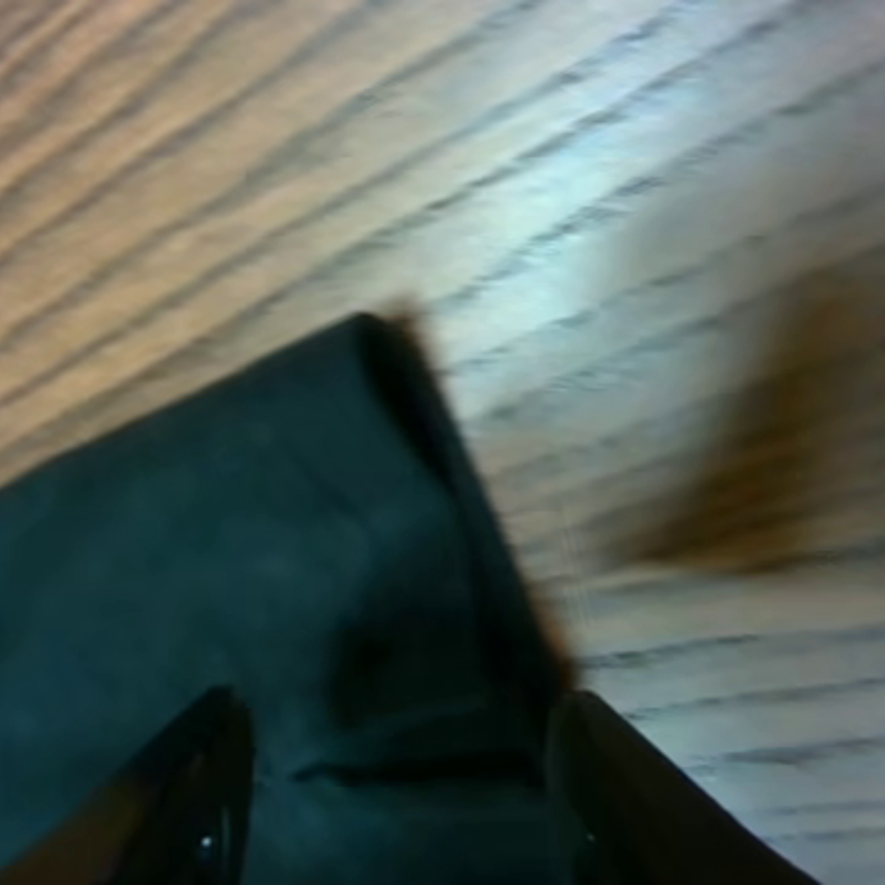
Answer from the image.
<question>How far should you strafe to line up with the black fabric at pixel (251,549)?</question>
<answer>2.4 cm to the left</answer>
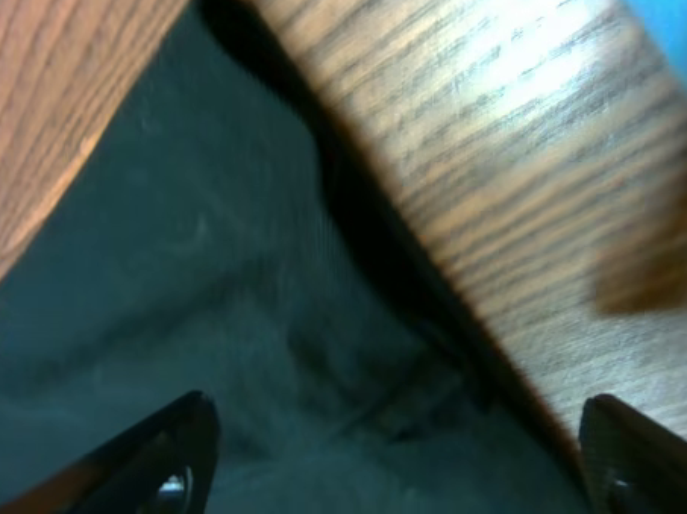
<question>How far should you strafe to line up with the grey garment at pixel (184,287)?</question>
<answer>6.9 cm to the left</answer>
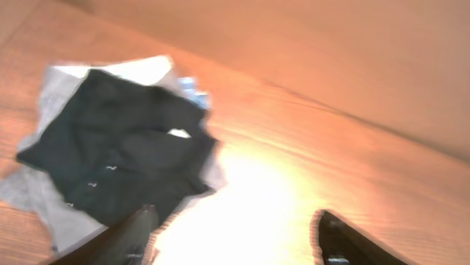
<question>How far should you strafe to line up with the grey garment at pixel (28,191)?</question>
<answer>29.4 cm to the left</answer>
